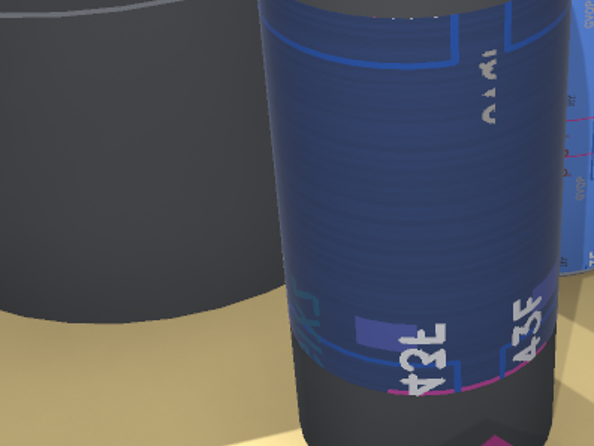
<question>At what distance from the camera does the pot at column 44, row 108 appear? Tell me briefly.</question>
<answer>40.6 cm, roughly.</answer>
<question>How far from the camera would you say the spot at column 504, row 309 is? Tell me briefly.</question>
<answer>Estimated at 34.8 cm.</answer>
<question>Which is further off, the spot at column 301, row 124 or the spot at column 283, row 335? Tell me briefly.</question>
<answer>The spot at column 283, row 335 is more distant.</answer>
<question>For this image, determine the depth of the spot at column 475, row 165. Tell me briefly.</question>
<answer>31.9 cm, roughly.</answer>
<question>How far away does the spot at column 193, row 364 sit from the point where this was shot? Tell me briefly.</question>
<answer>Somewhere near 43.6 cm.</answer>
